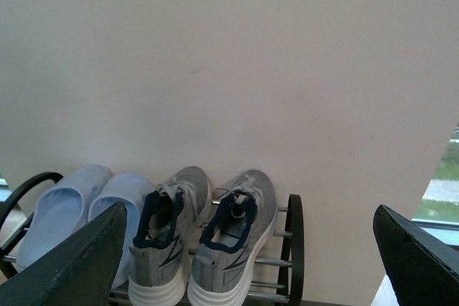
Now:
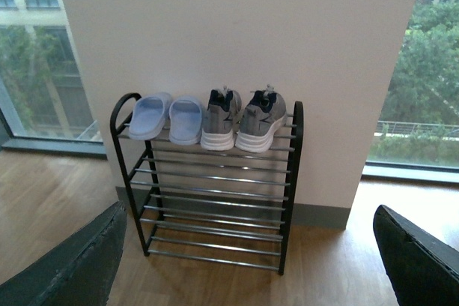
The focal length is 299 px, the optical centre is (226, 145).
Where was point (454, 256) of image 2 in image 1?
on the gripper
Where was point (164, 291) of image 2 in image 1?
hidden
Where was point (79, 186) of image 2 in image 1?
hidden
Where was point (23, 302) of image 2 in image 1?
on the gripper
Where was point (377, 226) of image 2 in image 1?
on the gripper
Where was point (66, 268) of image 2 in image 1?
on the gripper
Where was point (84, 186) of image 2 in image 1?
hidden
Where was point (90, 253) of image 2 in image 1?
on the gripper
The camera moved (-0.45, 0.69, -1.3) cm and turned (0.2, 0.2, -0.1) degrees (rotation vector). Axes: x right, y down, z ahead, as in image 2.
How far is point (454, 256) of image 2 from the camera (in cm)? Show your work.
Match in image 1: it moves with the camera, so can't triangulate
Depth ≈ 7.3 cm
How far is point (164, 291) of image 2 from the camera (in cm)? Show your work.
Match in image 1: hidden, so can't triangulate
Depth ≈ 90.4 cm
